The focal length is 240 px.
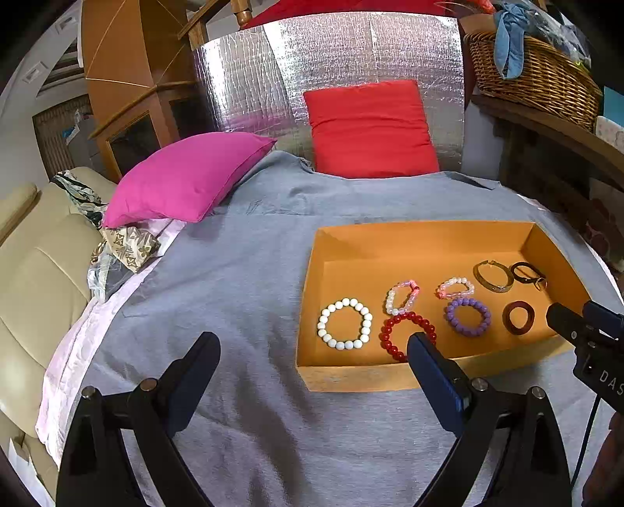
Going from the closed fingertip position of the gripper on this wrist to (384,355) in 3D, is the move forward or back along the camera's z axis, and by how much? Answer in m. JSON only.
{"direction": "forward", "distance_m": 0.097}

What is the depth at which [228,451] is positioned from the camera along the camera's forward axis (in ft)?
0.578

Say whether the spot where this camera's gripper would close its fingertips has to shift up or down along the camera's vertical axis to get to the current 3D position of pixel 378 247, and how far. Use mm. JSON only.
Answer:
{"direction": "up", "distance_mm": 63}

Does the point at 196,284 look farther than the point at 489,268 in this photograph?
Yes

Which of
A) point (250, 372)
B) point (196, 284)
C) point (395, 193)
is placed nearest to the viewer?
point (250, 372)

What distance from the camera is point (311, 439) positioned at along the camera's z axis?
18.2cm

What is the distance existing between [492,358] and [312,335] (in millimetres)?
181

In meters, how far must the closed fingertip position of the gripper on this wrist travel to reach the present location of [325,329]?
0.141

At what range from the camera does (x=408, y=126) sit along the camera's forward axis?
0.625 m

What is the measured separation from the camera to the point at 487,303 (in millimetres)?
241

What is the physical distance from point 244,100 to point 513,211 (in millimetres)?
937

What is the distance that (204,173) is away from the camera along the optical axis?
0.405 meters

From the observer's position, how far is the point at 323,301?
30.2 centimetres

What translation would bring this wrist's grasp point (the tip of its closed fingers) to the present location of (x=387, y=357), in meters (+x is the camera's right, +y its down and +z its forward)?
(0.078, 0.058, 0.094)

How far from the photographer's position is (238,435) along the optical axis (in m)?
0.190

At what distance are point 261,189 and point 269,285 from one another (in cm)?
26.5

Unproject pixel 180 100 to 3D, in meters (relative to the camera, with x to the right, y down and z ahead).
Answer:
(-0.493, -0.629, 0.639)

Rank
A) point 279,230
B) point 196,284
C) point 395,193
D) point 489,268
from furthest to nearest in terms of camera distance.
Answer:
point 395,193
point 279,230
point 196,284
point 489,268

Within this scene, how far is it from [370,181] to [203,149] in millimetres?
417

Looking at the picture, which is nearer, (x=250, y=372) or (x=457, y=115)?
(x=250, y=372)

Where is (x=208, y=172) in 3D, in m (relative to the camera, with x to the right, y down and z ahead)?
(-0.201, -0.187, 0.412)

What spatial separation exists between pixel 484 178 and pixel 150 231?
128.6cm

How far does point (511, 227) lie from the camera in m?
0.269

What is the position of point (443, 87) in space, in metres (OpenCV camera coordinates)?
(0.485, -0.664, 0.591)

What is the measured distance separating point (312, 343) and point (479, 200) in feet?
1.604

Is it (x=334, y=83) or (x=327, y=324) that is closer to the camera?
(x=327, y=324)

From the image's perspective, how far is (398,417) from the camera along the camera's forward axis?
0.181m
